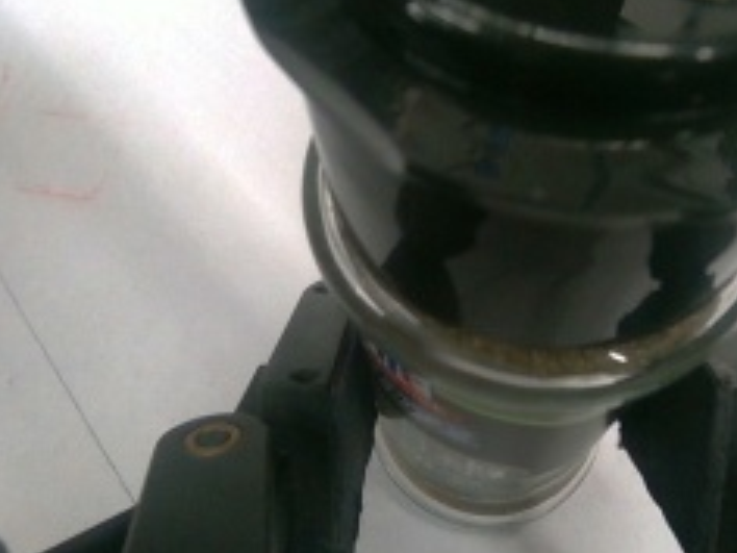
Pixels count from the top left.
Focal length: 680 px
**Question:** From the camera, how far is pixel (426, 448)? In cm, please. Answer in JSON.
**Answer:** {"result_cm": 7.4}

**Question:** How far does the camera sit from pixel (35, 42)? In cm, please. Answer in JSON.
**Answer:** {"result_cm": 18.5}

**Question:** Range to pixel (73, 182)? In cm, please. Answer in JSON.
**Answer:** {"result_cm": 16.2}

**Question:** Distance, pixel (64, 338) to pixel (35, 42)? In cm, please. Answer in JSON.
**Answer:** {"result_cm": 8.8}

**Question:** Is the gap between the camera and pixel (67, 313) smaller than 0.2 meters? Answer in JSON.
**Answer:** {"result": true}

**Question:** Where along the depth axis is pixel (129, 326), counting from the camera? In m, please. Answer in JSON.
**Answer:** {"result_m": 0.144}

